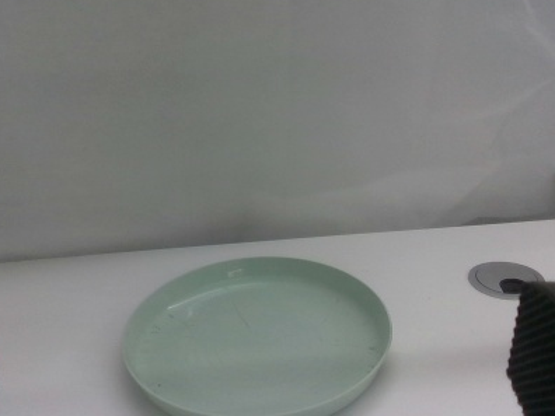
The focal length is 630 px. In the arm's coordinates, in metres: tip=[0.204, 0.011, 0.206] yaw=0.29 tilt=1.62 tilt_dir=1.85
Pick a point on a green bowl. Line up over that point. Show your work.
Green bowl: pixel (258, 331)
Spot straight below the gripper: below the picture
Gap right in the picture ≈ 0.003 m
Gap up in the picture ≈ 0.300 m
Picture right, in the arm's axes = (cos(yaw), sin(yaw)) = (cos(0.29), sin(0.29)) = (0.958, 0.286)
Picture up, in the arm's axes = (-sin(yaw), cos(yaw)) = (-0.286, 0.958)
Move = gap right · picture right + gap up · picture up = 0.003 · (0.958, 0.286) + 0.300 · (-0.286, 0.958) = (-0.083, 0.288) m
Goal = tip + move = (0.204, 0.011) + (-0.083, 0.288) = (0.121, 0.299) m
Length of the move = √((-0.083)² + 0.288²) = 0.300 m
Lined up to begin with (within 0.02 m)? 0.300 ≥ 0.02, so no
